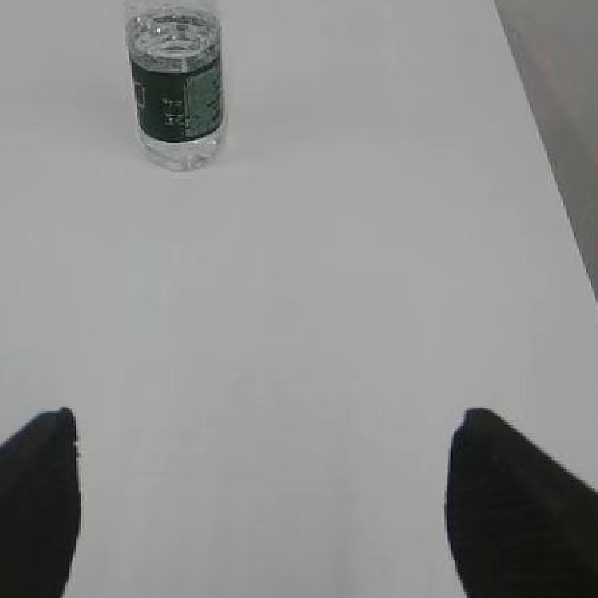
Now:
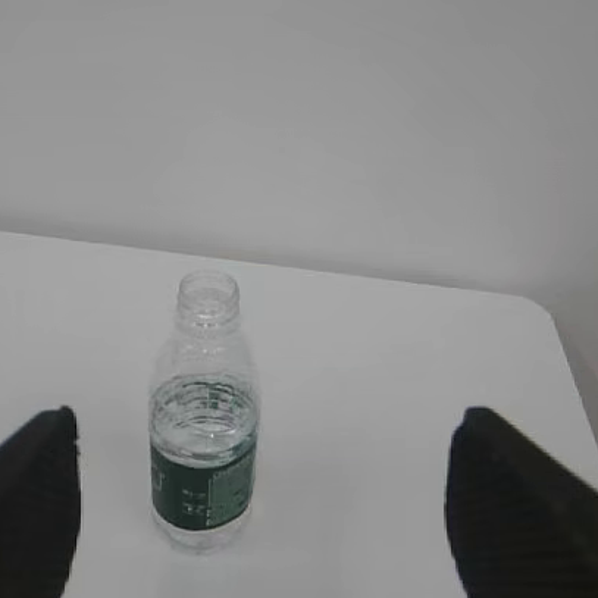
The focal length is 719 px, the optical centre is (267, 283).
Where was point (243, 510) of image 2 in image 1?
[217, 126]
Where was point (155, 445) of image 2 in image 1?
[133, 59]
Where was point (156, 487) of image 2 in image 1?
[140, 105]
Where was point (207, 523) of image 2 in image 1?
[187, 134]
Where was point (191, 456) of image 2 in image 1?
[165, 61]
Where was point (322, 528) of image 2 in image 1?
[285, 148]
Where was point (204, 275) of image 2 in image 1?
out of view
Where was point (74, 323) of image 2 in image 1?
[49, 17]
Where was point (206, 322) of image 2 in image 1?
out of view
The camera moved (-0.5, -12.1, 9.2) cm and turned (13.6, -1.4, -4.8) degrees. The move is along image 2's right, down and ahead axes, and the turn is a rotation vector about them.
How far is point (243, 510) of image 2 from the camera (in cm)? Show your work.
Same point in image 1: (217, 126)
Lens distortion: small
With the camera's turn undone = (217, 126) rotated by (-13.6, 1.4, 4.8) degrees = (242, 296)
Parallax in y = 296 - 510 = -214 px
Pixels from centre = 296 - 283 = 13 px
Depth = (focal length × move down - pixels from centre × move ahead) / parallax = (719 × (-12.1) - 13 × 9.2) / (-214) = (-8699.9 - 119.6) / (-214) = -8819.5 / (-214) = 41.2 cm
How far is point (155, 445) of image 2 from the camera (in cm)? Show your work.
Same point in image 1: (133, 59)
Lens distortion: small
With the camera's turn undone = (133, 59) rotated by (-13.6, 1.4, 4.8) degrees = (168, 228)
Parallax in y = 228 - 445 = -217 px
Pixels from centre = 228 - 283 = -55 px
Depth = (focal length × move down - pixels from centre × move ahead) / parallax = (719 × (-12.1) - (-55) × 9.2) / (-217) = (-8699.9 - (-506)) / (-217) = -8193.9 / (-217) = 37.8 cm
